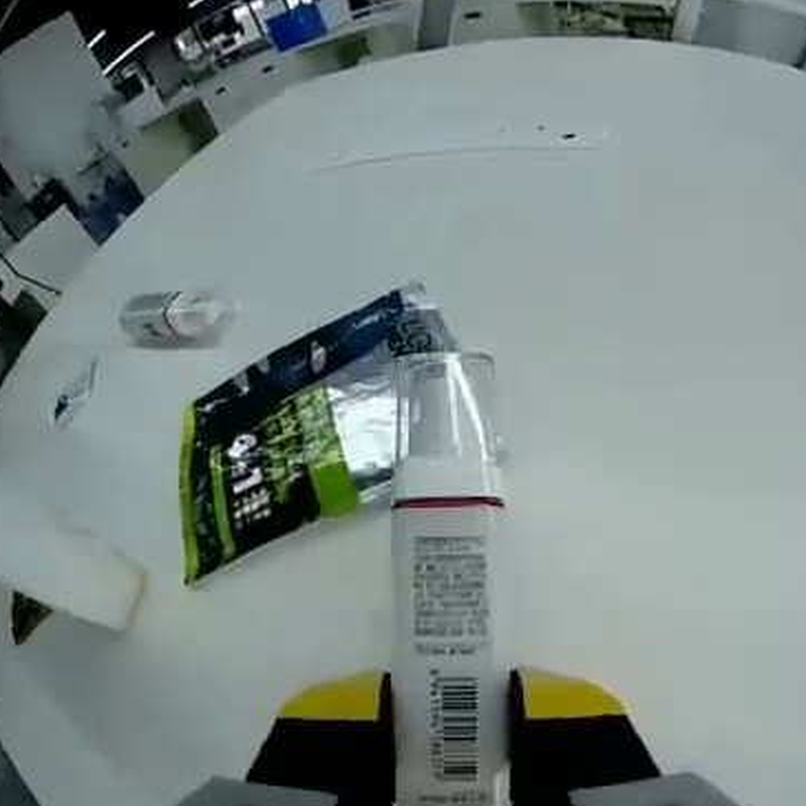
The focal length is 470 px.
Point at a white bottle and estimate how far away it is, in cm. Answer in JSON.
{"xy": [449, 661], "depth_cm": 9.7}
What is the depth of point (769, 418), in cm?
15.9
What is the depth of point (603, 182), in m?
0.26
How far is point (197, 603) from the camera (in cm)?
17.9
